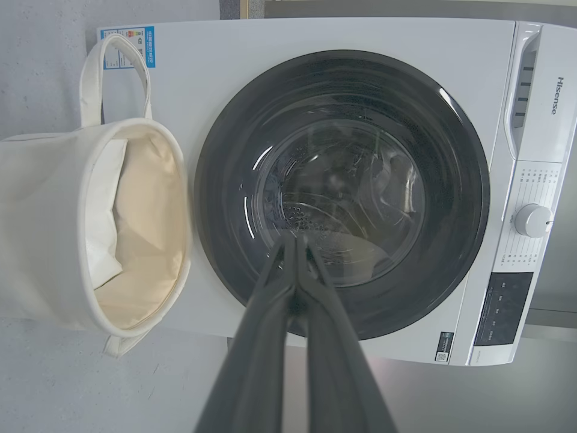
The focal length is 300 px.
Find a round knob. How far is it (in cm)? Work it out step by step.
Location: (532, 219)
Edge pixels: (526, 236), (537, 204)
Span in pixels = √((537 - 526)² + (236 - 204)²) = 34 px
True span ≈ 5.3 cm
Distance from the camera = focal length × true span / span in pixels = 300 × 5.3 / 34 = 46.8 cm
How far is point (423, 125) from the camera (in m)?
0.451
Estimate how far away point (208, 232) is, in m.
0.520
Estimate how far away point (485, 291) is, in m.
0.510
